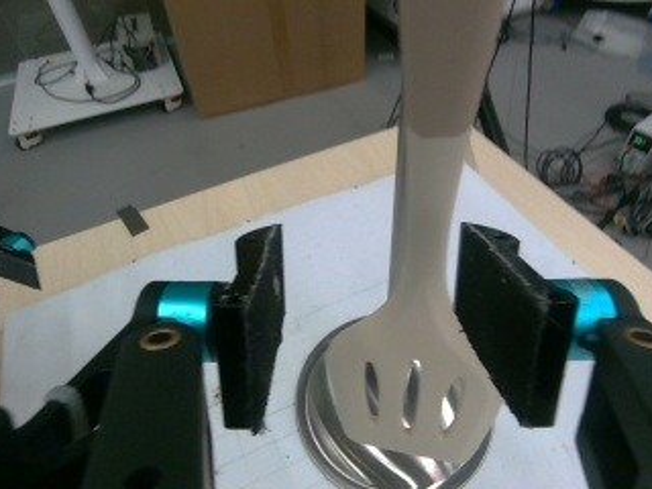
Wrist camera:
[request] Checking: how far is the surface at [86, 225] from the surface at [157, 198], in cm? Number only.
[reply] 23.8
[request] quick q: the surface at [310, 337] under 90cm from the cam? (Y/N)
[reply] Y
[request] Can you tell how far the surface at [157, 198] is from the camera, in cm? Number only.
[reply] 150.3
